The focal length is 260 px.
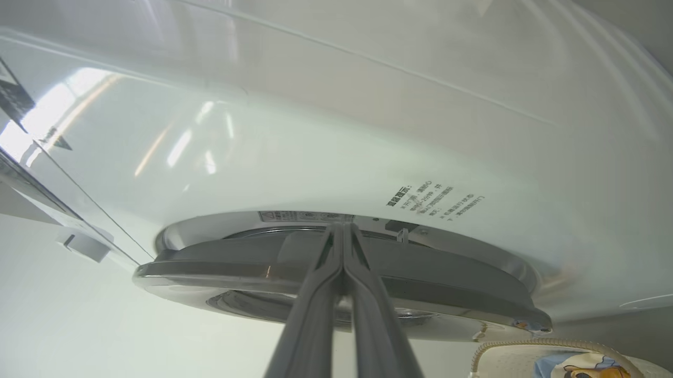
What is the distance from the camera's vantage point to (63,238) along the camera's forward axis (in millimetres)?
254
